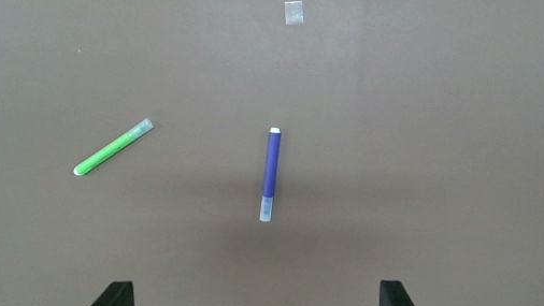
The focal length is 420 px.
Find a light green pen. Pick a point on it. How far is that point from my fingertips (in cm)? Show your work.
Where the fingertips would meet: at (257, 290), depth ≈ 16.4 cm
Light green pen: at (145, 126), depth ≈ 58.3 cm
Forward = object depth − fingertip depth = 58.3 − 16.4 = 41.9 cm
Right of the fingertips ≈ -18.3 cm
Down from the fingertips ≈ -7.3 cm
Distance = √(forward² + right² + down²) = √(41.9² + (-18.3)² + (-7.3)²) = 46.3 cm
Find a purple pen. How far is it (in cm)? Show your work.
Pixel: (274, 134)
Opposite edges: (265, 221), (275, 127)
Apparent size = √((275 − 265)² + (221 − 127)²) = 95 px
Physical size ≈ 13.4 cm
Depth = focal length × physical size ÷ apparent size = 420 × 13.4 ÷ 95 = 59.2 cm
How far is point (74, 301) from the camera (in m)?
0.619
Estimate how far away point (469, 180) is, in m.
0.573
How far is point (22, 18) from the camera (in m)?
0.578
